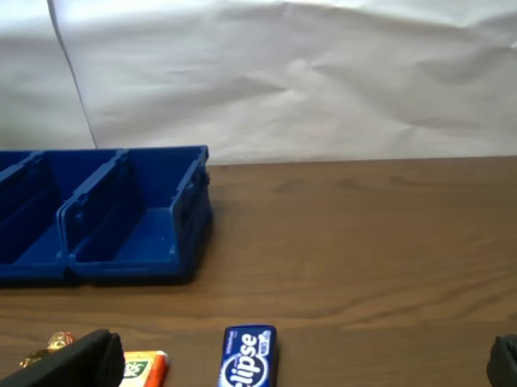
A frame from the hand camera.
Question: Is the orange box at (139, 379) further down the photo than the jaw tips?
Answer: yes

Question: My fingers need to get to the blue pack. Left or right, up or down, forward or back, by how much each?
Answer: 47 millimetres left, 146 millimetres down, 104 millimetres forward

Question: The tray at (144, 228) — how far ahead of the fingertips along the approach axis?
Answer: 318 millimetres

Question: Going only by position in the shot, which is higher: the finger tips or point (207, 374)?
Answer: the finger tips

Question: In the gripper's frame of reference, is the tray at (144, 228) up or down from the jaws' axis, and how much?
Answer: 159 millimetres down

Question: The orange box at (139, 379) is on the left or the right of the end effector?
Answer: left

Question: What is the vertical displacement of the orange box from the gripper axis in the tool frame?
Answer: 152 millimetres down

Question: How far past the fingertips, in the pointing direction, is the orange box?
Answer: 107 millimetres

